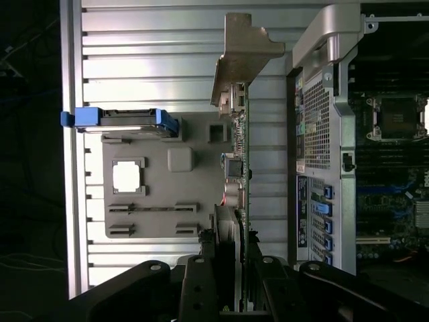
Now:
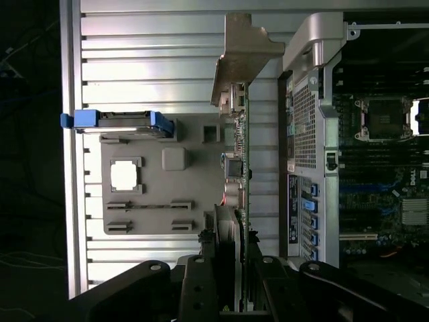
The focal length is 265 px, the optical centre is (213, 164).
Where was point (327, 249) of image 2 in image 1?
[343, 255]
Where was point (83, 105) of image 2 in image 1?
[84, 104]
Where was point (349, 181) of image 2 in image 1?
[360, 182]
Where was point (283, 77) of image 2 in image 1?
[292, 74]
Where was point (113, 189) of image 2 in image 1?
[115, 191]
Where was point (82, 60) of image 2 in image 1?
[82, 56]
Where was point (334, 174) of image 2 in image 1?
[350, 175]
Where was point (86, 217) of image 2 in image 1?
[87, 219]
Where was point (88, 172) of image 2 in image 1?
[89, 173]
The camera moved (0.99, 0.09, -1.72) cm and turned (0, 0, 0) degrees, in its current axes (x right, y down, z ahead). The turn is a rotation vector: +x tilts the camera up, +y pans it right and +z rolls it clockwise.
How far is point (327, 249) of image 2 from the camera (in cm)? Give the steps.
In image 1: (343, 255)
Lens distortion: small
With the camera's turn undone = (343, 255) rotated by (0, 0, 0) degrees = (343, 255)
Disparity in x = 343 - 327 = 16 px
Pixels from centre = 343 - 213 = 130 px
Depth = (focal length * move right - pixels from centre * move ahead) / disparity = (265 * 0.99 - 130 * (-1.72)) / 16 = (262.35 - (-223.6)) / 16 = 485.95 / 16 = 30.4 cm
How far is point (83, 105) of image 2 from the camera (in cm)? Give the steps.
In image 1: (84, 104)
Lens distortion: small
With the camera's turn undone = (84, 104) rotated by (0, 0, 0) degrees = (84, 104)
Disparity in x = 84 - 83 = 1 px, too small to triangulate
Estimated depth ≈ 47.1 cm
